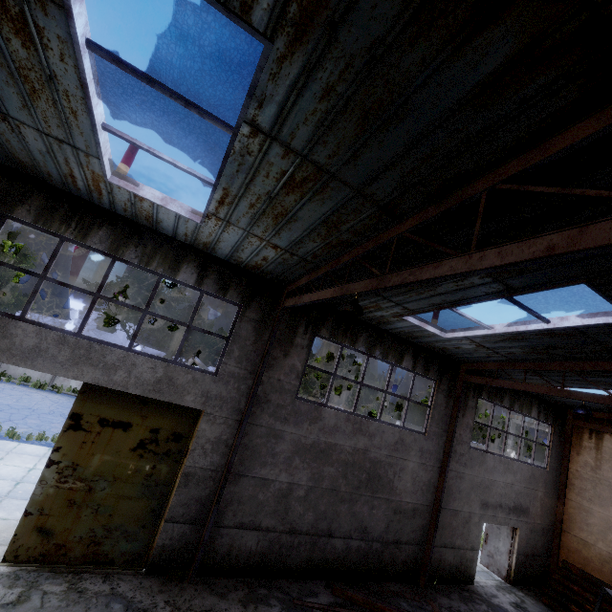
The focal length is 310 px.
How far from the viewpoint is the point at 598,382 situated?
10.3 meters

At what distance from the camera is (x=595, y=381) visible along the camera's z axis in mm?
10195

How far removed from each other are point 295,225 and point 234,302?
355 centimetres

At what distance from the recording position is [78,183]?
21.8 ft

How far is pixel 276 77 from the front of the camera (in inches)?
132

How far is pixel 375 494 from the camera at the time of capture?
1015cm

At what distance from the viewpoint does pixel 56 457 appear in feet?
22.6

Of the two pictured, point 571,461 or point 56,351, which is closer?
point 56,351

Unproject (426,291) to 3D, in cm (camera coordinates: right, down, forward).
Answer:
(283, -35, 723)

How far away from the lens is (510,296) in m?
6.39

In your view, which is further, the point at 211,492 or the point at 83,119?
the point at 211,492

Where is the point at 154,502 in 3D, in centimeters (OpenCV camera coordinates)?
(-378, 491, 764)

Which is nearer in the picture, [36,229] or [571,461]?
[36,229]

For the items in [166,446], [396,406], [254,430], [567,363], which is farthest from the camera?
[396,406]

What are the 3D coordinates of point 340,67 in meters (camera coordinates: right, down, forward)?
(0.35, -2.41, 3.09)

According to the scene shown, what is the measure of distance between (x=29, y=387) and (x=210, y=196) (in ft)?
68.6

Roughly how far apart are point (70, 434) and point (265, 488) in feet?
16.6

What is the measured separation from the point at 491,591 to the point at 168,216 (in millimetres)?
17179

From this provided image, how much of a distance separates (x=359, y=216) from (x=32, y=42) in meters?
4.80

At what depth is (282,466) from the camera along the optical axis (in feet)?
29.1

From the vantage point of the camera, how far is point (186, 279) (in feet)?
26.7

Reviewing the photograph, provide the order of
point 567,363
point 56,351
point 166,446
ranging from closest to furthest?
point 56,351, point 166,446, point 567,363

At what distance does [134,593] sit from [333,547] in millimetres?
5422
